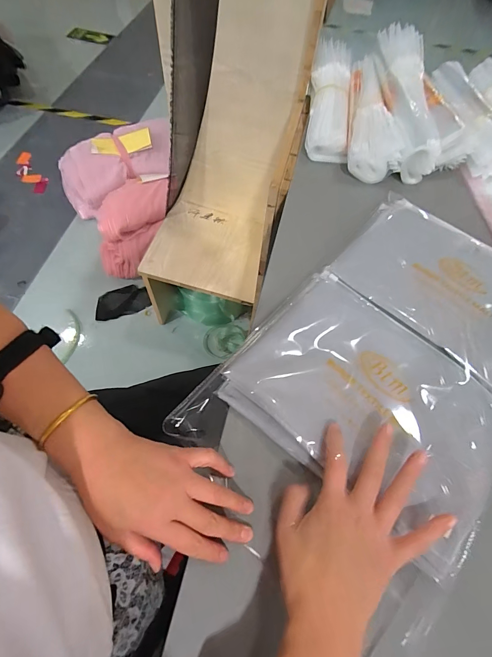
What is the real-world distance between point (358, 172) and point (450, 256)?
220mm

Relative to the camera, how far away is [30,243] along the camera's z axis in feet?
4.364

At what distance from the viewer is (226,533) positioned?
32.3 centimetres

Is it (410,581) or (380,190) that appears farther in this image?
(380,190)

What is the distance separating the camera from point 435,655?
0.357m

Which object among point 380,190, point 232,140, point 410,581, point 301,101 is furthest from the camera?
point 232,140

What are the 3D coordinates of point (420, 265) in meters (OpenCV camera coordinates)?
(0.245, -0.089, 0.463)

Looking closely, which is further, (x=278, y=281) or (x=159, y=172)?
(x=159, y=172)

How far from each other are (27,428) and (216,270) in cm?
72.0

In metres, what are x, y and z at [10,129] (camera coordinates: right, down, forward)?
(-1.153, -0.975, 1.618)

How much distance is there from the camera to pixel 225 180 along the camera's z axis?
3.216 ft

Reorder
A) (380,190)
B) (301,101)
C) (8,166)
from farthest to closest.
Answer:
1. (8,166)
2. (301,101)
3. (380,190)

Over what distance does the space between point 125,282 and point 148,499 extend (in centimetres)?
108.7

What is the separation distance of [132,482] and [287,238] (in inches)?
15.65

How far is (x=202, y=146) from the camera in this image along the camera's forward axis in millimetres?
892

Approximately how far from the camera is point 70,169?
1399mm

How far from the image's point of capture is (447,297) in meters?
0.448

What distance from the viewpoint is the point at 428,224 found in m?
0.501

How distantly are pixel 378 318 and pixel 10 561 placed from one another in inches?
16.06

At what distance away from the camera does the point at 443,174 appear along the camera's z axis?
1.979 feet

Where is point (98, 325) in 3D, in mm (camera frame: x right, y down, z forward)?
(-539, -10, 1206)

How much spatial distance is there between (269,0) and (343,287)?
589mm

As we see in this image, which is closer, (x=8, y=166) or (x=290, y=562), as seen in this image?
(x=290, y=562)
